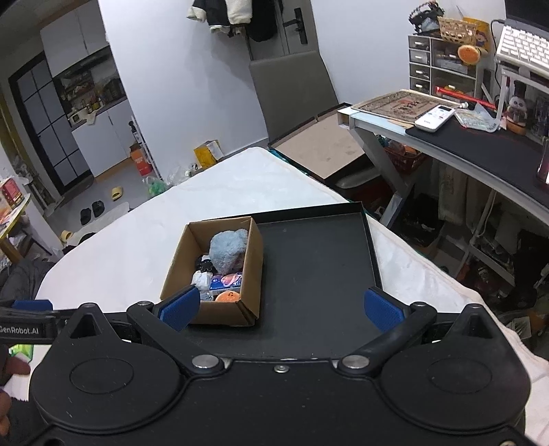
Looking through the camera, the surface at (x=358, y=56) is about 33.2 inches away.
Looking through the camera, the surface at (x=307, y=352) is about 15.3 inches away.
Looking through the camera, the surface at (x=346, y=95) is about 40.7 inches away.
Looking through the camera, the surface at (x=223, y=88) is about 62.9 inches away.
Looking through the camera, the surface at (x=294, y=32) is about 41.8 inches away.
